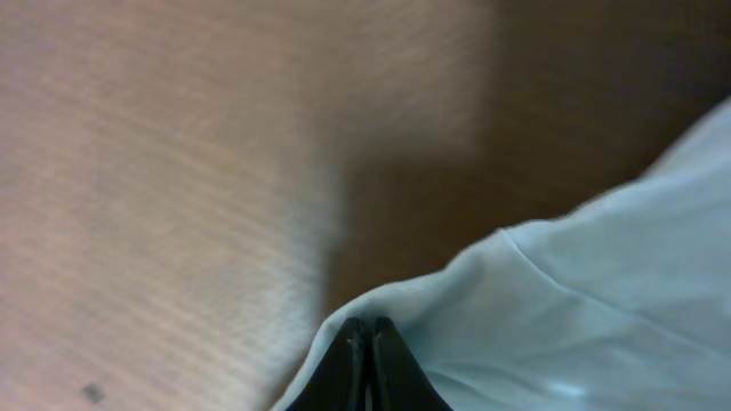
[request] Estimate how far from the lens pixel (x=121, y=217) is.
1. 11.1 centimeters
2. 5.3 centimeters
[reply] 1
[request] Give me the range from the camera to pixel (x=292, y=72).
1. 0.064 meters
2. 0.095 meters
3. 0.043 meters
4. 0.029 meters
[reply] 2
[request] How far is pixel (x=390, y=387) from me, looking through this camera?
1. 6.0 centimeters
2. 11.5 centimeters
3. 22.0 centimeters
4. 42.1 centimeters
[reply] 1
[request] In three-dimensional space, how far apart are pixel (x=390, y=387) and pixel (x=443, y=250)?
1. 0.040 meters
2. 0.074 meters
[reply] 1
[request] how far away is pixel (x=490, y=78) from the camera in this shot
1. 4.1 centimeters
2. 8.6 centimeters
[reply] 2
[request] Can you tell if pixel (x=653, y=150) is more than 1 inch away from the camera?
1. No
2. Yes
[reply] 2
